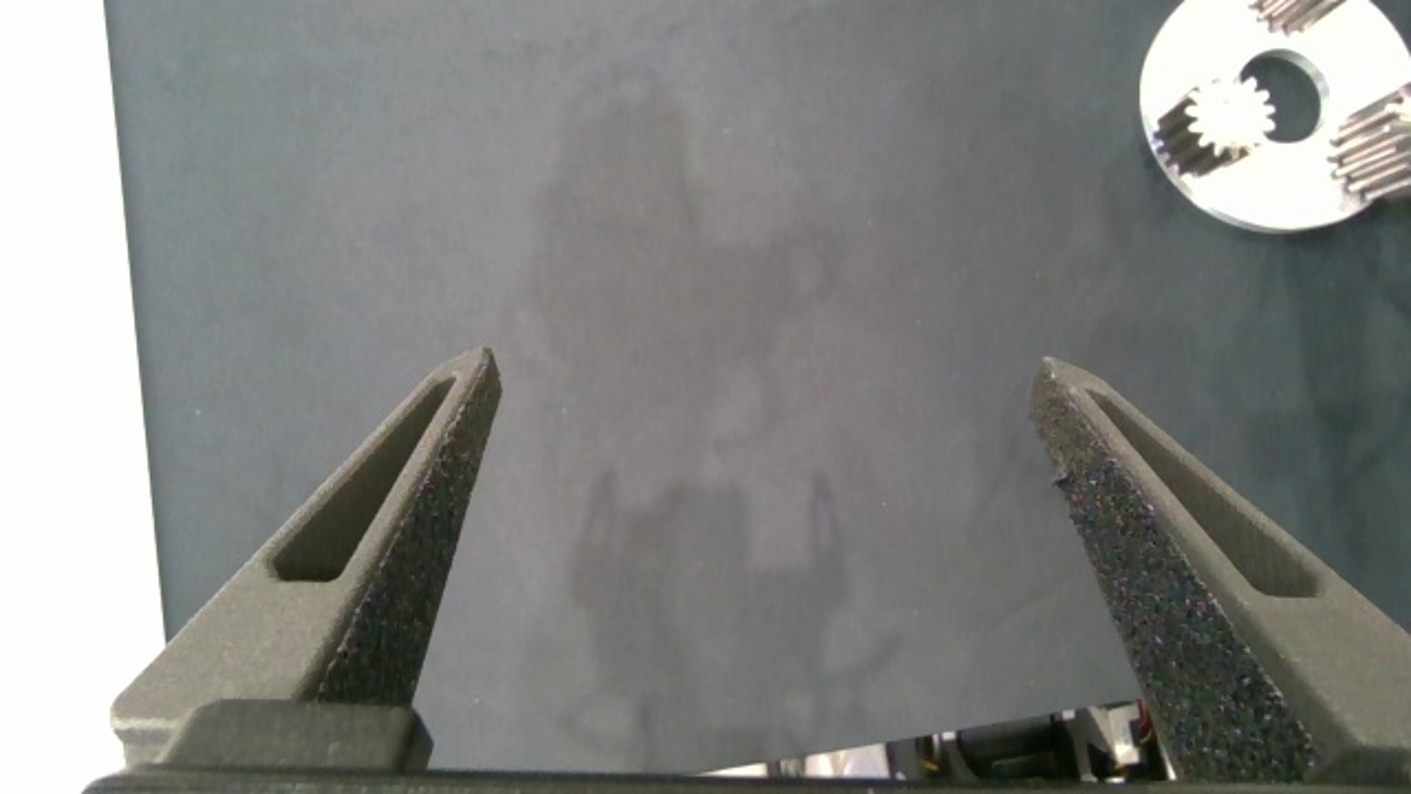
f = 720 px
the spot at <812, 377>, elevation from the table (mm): 0
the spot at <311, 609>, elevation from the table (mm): 278
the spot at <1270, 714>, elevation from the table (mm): 282
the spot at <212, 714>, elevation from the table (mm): 289
